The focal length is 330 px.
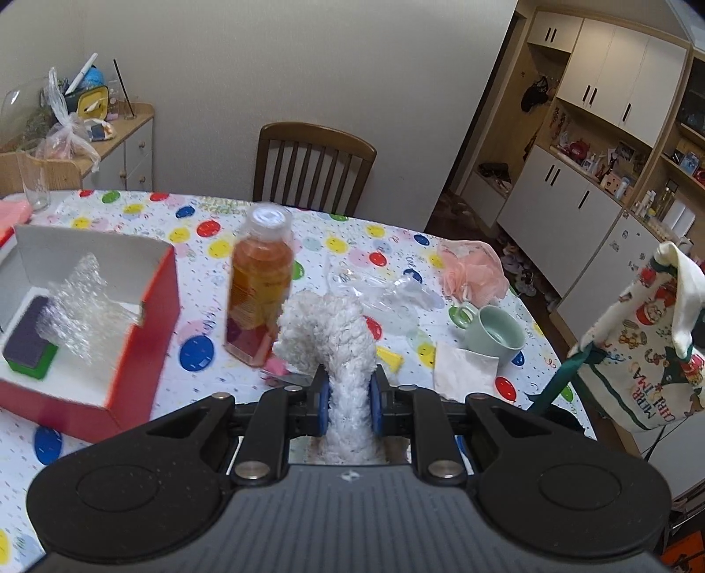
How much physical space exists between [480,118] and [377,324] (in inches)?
118.28

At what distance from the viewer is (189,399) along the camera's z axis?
31.0 centimetres

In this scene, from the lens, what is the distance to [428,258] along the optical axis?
2.141ft

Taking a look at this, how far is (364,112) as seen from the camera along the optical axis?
3.687 feet

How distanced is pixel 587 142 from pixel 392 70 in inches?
77.71

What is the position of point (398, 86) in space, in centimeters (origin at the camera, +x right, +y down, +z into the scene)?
(18.6, -78.4, 106.8)

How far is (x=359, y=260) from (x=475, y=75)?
107.7 cm

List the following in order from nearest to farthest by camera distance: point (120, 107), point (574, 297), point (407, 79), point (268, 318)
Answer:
point (268, 318), point (120, 107), point (407, 79), point (574, 297)

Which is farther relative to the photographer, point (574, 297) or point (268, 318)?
point (574, 297)

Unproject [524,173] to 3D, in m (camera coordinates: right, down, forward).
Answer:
(1.393, -0.954, 2.249)

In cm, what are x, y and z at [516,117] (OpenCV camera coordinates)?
(158.7, -167.1, 254.1)

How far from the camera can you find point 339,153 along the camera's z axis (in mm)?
1200

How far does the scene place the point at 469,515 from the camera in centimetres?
4.4

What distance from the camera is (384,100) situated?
3.610ft

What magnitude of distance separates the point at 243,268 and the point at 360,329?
0.18 metres

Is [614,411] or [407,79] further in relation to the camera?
[407,79]

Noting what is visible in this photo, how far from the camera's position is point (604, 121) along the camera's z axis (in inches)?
60.23

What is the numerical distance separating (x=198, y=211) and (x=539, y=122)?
9.893 ft

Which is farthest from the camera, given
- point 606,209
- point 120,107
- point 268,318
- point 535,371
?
point 606,209

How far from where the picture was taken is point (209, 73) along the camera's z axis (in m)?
0.89

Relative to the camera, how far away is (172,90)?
2.919 feet

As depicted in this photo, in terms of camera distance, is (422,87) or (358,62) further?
(422,87)

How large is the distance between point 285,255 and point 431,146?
1203mm
